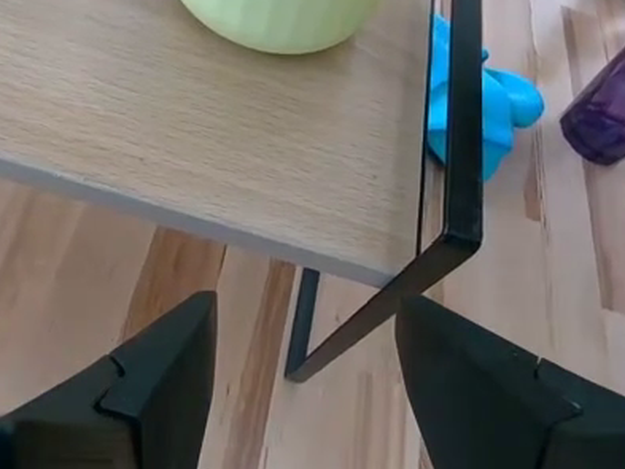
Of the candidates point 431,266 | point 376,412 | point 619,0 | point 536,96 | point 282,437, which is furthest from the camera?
point 619,0

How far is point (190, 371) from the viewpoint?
0.079 metres

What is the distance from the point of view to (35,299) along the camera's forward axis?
0.860 ft

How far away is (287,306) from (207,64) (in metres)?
0.164

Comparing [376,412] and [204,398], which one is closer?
[204,398]

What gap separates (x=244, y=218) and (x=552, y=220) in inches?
12.56

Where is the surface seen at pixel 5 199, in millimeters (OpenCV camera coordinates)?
(-176, -20, 280)

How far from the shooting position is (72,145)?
15.1cm

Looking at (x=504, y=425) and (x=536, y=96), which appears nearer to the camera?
(x=504, y=425)

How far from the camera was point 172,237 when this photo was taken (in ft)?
0.991

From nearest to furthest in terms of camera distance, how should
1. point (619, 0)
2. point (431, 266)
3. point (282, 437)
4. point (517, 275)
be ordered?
point (431, 266)
point (282, 437)
point (517, 275)
point (619, 0)

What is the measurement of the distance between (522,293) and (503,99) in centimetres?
14.4

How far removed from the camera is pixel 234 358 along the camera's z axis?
0.283 metres

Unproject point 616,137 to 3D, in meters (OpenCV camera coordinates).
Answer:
(0.238, -0.077, 0.424)

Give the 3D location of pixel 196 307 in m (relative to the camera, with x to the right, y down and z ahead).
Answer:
(-0.022, 0.014, 0.094)

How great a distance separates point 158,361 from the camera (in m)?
0.071

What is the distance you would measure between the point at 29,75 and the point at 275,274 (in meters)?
0.186

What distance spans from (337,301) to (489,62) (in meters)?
0.283

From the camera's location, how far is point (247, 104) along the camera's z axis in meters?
0.178

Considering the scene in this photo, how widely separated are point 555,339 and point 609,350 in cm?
4.2

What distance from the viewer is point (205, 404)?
0.300 feet

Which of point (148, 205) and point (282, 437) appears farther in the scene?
point (282, 437)

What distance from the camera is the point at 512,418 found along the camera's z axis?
0.225 ft
